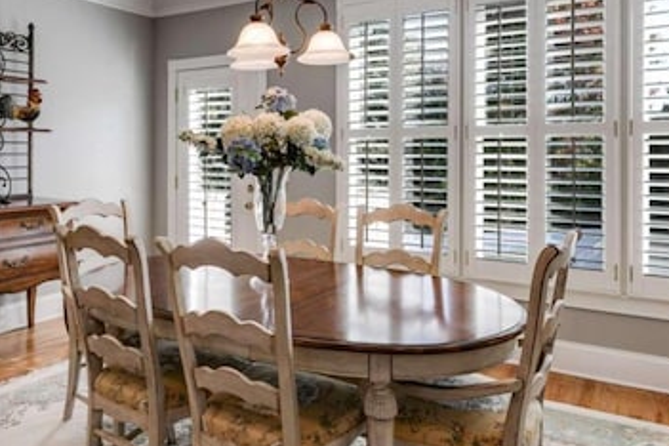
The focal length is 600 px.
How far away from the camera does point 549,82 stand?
357cm

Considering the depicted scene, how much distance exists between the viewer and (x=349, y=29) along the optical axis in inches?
165

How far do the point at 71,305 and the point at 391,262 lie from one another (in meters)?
1.41

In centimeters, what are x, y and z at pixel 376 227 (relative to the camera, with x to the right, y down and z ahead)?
(28, 2, 427)

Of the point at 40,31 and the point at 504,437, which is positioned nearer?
the point at 504,437

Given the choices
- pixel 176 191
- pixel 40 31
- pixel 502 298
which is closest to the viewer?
pixel 502 298

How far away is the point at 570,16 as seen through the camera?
3482 millimetres

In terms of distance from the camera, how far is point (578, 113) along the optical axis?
3.52m

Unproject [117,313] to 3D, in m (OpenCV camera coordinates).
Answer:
(-0.74, 0.30, 2.07)

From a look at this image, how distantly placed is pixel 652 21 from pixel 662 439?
211 cm

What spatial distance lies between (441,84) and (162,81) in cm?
265

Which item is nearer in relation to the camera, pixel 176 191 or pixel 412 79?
pixel 412 79

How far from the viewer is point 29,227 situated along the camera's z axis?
3.73 m

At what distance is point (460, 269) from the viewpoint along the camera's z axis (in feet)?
13.1

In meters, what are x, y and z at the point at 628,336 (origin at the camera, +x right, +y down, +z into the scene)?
(1.64, 0.62, 3.60)

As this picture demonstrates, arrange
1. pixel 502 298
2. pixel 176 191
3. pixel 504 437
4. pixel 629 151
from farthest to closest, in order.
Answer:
1. pixel 176 191
2. pixel 629 151
3. pixel 502 298
4. pixel 504 437

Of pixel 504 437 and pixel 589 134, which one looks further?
pixel 589 134

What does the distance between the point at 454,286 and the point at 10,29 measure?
11.9ft

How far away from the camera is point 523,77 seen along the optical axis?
3.64 metres

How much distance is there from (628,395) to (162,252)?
2811mm

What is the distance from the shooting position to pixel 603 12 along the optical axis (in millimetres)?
3393

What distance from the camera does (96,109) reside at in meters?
4.80

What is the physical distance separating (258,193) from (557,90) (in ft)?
6.69
